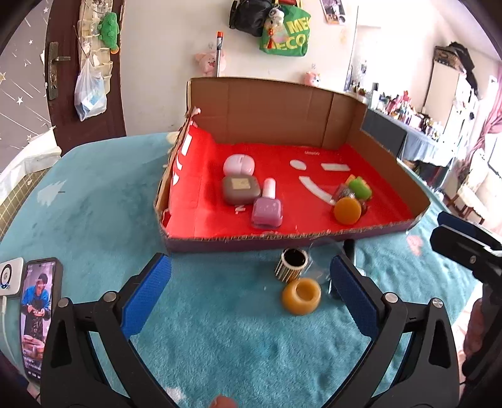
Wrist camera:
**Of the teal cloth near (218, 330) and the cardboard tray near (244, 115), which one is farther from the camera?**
the cardboard tray

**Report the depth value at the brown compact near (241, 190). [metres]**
roughly 0.243 m

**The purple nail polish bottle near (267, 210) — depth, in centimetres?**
roughly 22.0 cm

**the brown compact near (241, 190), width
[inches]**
roughly 1.9 in

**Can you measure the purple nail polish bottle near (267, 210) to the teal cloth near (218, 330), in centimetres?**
roughly 13.8 cm

